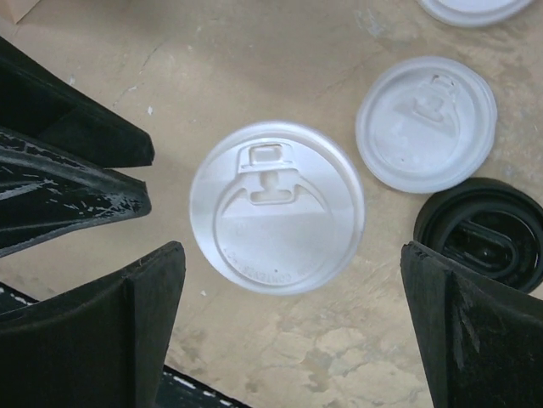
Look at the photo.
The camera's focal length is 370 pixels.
- If the black lid @ (483, 224) is pushed straight away from the white lid @ (277, 195), which way does the black lid @ (483, 224) slide in the image, right or left?
= right
- After the black lid @ (483, 224) and the white lid @ (277, 195) trade places, the black lid @ (483, 224) ends up on which side of where it started in the image, right or left?
= left
